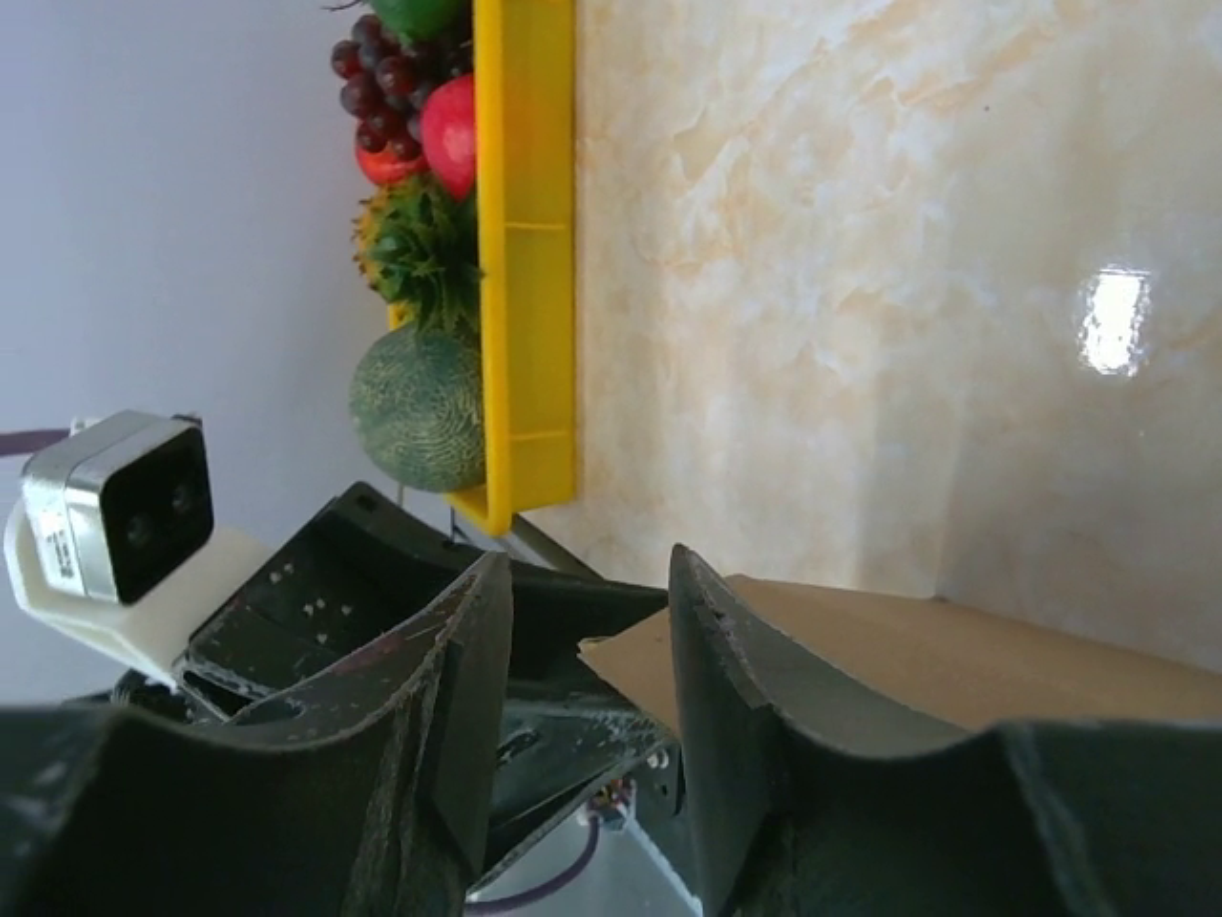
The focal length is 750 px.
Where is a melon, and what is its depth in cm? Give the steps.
Position in the image: (417, 392)
Edges: (412, 323), (420, 489)
Apparent size = sqrt((420 - 412)^2 + (489 - 323)^2) = 166 px
True size: about 10.6 cm
Distance = focal length * true size / apparent size = 750 * 10.6 / 166 = 47.9 cm
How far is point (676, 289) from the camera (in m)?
0.369
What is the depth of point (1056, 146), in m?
0.202
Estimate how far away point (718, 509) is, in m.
0.357
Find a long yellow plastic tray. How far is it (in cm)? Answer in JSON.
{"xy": [524, 37], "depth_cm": 40.9}
